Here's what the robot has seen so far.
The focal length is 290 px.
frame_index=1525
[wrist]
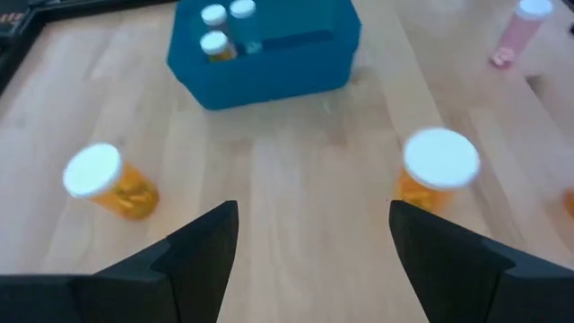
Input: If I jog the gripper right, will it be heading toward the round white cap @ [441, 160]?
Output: Yes.
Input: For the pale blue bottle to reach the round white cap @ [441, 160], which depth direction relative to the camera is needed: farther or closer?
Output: Closer.
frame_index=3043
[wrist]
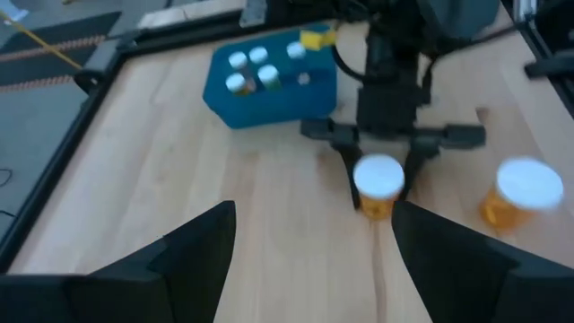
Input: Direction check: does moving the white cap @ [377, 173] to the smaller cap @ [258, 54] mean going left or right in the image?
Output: Left.
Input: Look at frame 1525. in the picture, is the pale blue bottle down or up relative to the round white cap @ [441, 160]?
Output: Up.
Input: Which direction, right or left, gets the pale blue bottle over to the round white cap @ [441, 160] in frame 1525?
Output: Right.
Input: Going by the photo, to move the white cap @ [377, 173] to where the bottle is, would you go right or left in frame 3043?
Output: Right.
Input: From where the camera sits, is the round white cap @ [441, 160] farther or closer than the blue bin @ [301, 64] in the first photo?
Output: Closer.
